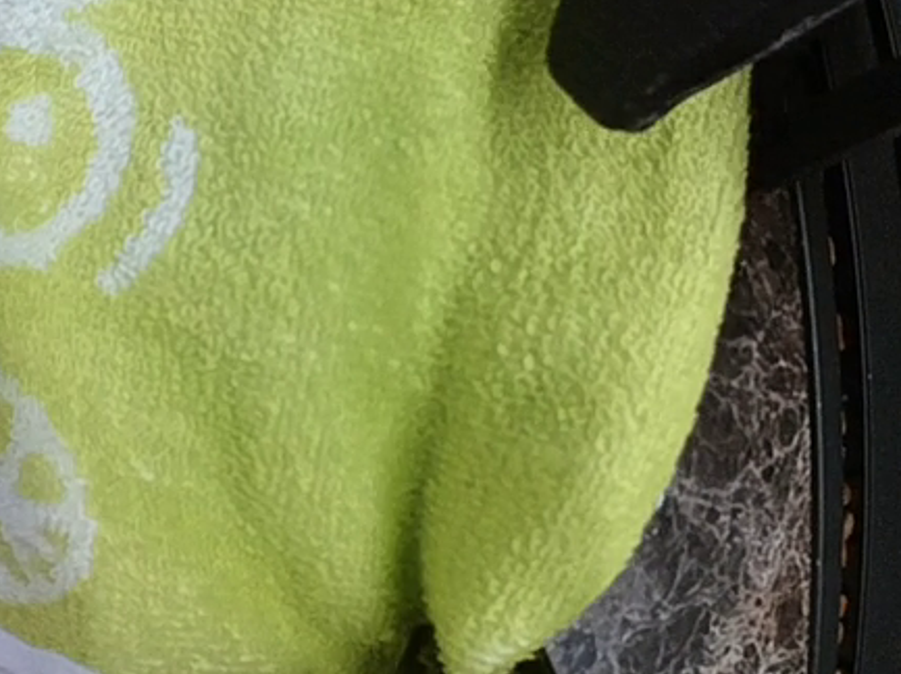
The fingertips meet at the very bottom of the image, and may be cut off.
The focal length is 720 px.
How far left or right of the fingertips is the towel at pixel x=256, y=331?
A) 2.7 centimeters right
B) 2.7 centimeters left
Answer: B
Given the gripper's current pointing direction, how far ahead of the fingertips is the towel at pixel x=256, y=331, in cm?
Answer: 1.2 centimeters.
